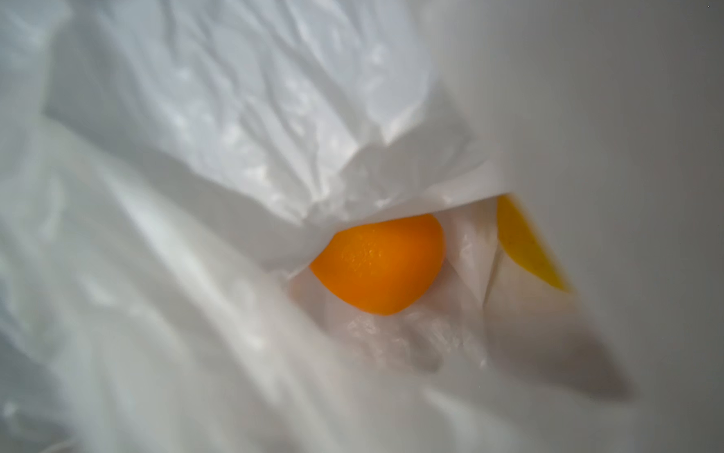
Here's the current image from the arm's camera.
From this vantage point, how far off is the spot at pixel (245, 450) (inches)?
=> 3.0 in
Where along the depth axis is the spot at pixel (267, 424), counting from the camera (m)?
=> 0.089 m
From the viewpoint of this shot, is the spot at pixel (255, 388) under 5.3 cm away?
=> no
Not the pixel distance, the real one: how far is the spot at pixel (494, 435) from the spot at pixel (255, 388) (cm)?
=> 7.5 cm
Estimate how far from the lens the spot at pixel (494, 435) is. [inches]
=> 2.8 in
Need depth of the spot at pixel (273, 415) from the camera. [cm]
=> 9.2 cm
